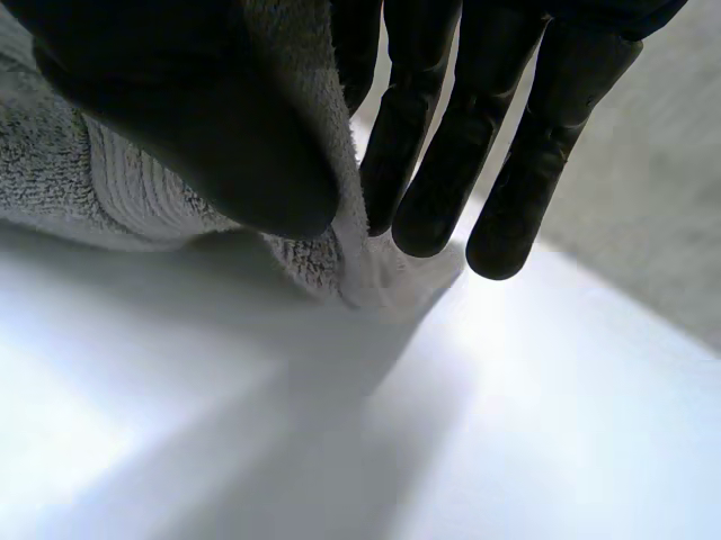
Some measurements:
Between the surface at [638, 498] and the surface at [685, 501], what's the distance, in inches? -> The distance is about 1.8 inches.
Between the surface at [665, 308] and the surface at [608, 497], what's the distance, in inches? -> The distance is about 15.1 inches.
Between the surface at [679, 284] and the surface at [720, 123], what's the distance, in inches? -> The distance is about 7.6 inches.
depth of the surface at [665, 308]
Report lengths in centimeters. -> It's about 56.4 centimeters away.
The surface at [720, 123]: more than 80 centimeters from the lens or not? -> No.
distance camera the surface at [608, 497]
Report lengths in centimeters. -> Looks like 27.6 centimeters.
